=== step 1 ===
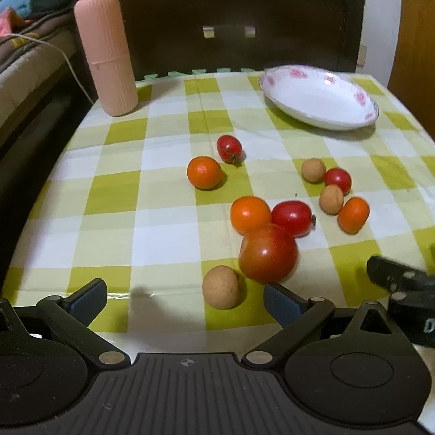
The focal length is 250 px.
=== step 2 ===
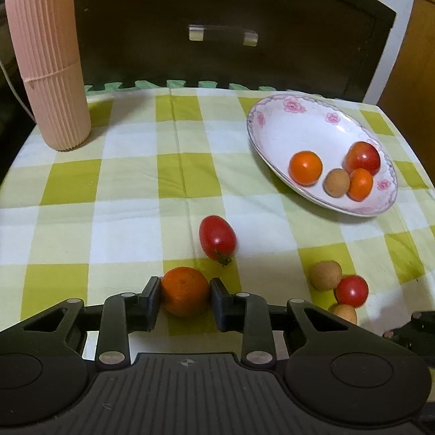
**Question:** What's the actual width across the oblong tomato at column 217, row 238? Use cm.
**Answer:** 3.0 centimeters

